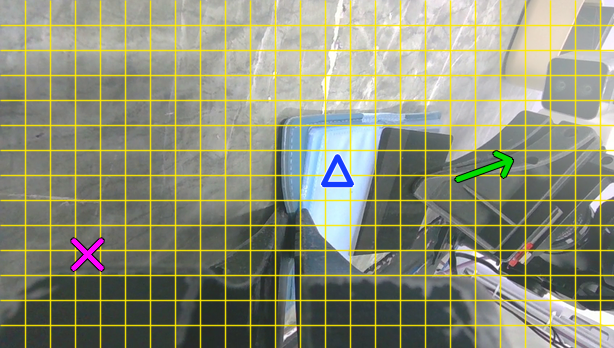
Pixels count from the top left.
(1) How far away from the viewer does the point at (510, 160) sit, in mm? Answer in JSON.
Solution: {"answer_mm": 203}
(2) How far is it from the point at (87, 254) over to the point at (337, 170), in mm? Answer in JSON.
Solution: {"answer_mm": 109}
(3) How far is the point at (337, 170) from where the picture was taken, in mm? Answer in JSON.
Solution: {"answer_mm": 161}
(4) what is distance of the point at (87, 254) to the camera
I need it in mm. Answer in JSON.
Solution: {"answer_mm": 94}
